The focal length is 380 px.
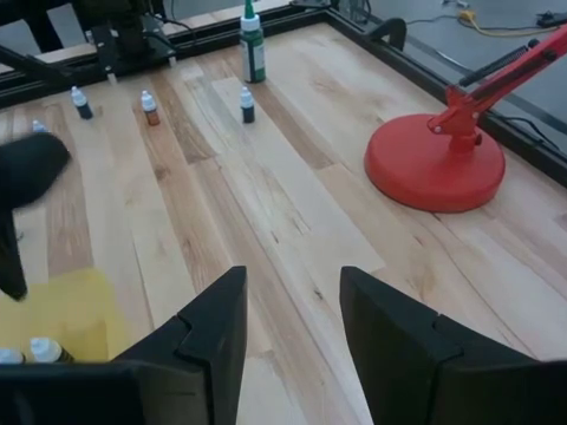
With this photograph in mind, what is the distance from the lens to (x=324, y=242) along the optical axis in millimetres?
391

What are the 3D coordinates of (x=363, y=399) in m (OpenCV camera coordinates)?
(0.059, 0.140, 0.289)

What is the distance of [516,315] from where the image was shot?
1.092ft

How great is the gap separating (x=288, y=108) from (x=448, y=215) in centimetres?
26.9

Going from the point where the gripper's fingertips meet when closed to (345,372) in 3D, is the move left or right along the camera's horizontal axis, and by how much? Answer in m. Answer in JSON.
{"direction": "right", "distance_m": 0.045}

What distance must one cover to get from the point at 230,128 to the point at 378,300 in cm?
47.8

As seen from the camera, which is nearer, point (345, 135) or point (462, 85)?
point (462, 85)

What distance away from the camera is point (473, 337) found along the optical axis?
68 mm

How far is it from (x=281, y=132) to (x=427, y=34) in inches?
104.88

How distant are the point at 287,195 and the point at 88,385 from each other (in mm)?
405

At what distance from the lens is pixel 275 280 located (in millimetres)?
362

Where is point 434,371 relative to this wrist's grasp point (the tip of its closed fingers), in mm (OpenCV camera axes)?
(20, 6, -48)

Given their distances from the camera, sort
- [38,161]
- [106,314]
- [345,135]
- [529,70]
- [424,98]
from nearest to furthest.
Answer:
[38,161] → [106,314] → [529,70] → [345,135] → [424,98]

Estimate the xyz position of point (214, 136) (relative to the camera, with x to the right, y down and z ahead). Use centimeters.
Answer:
(-9.5, -10.4, 52.1)

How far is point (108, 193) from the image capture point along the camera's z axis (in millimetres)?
451

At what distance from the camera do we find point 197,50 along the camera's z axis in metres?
0.686

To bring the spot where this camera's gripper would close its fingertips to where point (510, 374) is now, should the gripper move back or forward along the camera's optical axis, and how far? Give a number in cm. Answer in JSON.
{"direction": "back", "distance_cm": 6.4}

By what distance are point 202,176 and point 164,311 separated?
18.1cm

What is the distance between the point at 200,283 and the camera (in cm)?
36.2

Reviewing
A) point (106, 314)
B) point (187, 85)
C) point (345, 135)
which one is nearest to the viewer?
point (106, 314)

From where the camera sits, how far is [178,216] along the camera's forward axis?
0.421 meters

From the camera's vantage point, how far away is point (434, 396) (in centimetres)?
6.2

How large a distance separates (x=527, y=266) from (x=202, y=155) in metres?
0.374

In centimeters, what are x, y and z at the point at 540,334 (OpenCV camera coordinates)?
(20.7, 9.9, 32.2)

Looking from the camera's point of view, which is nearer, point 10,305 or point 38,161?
point 38,161

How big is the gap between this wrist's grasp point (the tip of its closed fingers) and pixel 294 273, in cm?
26.1

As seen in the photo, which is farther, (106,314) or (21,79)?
(21,79)
